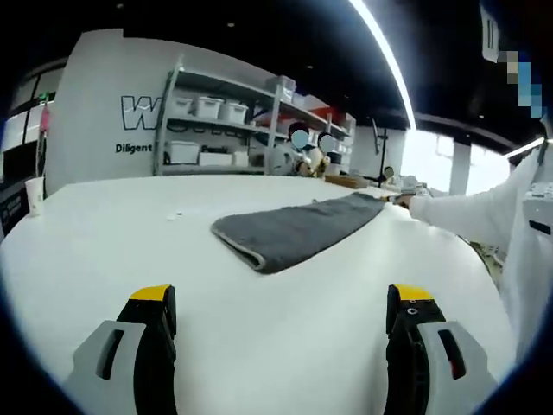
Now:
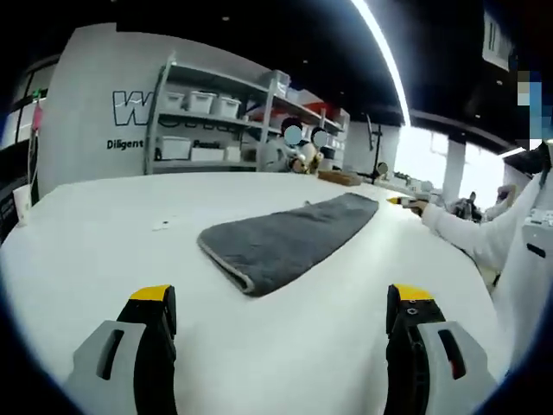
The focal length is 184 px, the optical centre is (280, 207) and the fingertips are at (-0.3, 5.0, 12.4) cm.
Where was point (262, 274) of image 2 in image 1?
[273, 253]
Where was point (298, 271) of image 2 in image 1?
[307, 253]
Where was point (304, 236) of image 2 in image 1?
[313, 226]
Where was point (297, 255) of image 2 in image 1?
[306, 240]
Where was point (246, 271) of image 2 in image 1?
[259, 250]
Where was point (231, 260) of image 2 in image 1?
[244, 242]
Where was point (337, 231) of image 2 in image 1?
[344, 223]
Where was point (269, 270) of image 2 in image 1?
[279, 250]
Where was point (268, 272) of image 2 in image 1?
[279, 252]
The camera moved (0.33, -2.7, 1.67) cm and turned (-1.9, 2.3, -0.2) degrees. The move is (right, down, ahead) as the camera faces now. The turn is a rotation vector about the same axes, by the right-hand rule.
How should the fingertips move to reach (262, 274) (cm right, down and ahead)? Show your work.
Match in image 1: (273, 253)
Lens distortion: too large to triangulate
Estimated depth ≈ 19.5 cm
Right of the camera ≈ -2.0 cm
Down from the camera ≈ 7.5 cm
From the fingertips = (right, down, depth) − fingertips = (-2.0, 7.5, 19.5) − (-0.3, 5.0, 12.4) = (-1.7, 2.5, 7.1) cm
Between the fingers? no
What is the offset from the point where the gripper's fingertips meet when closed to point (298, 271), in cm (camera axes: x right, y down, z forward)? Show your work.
Match in image 1: (307, 253)
Lens distortion: small
Corrected for the turn = (307, 253) rotated by (1.9, -2.3, 0.2) degrees = (299, 246)
Disparity in y = 246 − 271 = -25 px
Pixels from centre = 246 − 207 = 39 px
Depth = (focal length × move down − pixels from centre × move ahead) / disparity = (184 × (-2.7) − 39 × 1.67) / (-25) = (-496.8 − 65.13) / (-25) = -561.93 / (-25) = 22.5 cm
Right of the camera ≈ 2.4 cm
Down from the camera ≈ 8.2 cm
From the fingertips = (right, down, depth) − fingertips = (2.4, 8.2, 22.5) − (-0.3, 5.0, 12.4) = (2.7, 3.2, 10.1) cm
Between the fingers? no
